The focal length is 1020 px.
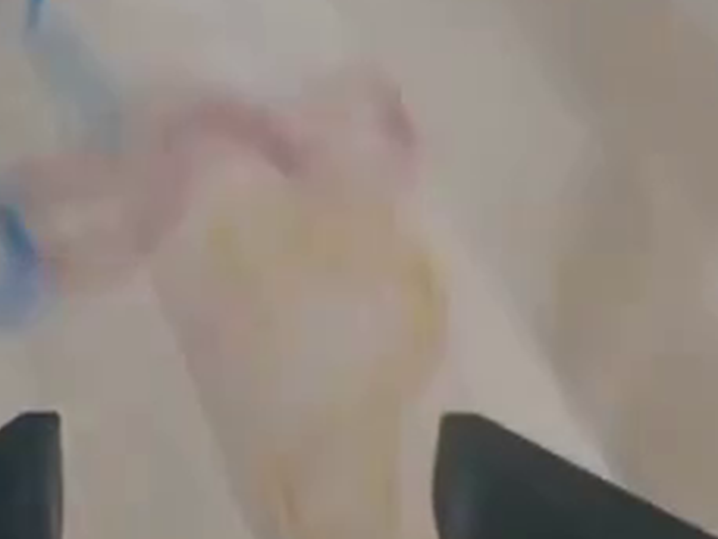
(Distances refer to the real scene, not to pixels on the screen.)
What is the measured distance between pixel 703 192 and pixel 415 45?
3.92 inches

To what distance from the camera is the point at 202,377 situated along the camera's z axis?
29.9 centimetres

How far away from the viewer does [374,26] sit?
0.354 meters

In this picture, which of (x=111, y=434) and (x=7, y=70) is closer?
(x=111, y=434)

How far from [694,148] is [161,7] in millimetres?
181

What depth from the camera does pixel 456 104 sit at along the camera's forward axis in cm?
33.8

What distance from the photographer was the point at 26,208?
1.080ft

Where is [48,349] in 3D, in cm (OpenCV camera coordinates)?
(-9.6, 2.5, 30.5)

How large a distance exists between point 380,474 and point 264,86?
138mm

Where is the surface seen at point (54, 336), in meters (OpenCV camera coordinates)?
(-0.095, 0.021, 0.307)

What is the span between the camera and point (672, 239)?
31.3cm

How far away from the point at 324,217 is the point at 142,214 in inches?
2.31

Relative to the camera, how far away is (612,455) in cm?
28.5

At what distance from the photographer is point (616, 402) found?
292mm

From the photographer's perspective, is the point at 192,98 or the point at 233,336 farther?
the point at 192,98

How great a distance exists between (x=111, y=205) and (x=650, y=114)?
168 millimetres

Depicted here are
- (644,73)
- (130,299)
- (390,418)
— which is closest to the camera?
(390,418)

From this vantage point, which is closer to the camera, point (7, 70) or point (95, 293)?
point (95, 293)

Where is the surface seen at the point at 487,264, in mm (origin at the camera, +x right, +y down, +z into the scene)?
(35, -1, 312)

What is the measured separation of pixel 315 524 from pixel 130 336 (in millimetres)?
81

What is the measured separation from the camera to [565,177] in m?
0.324

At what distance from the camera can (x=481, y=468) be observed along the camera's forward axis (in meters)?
0.102

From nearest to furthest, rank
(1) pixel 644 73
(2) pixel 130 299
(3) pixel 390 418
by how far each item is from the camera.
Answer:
(3) pixel 390 418 < (2) pixel 130 299 < (1) pixel 644 73
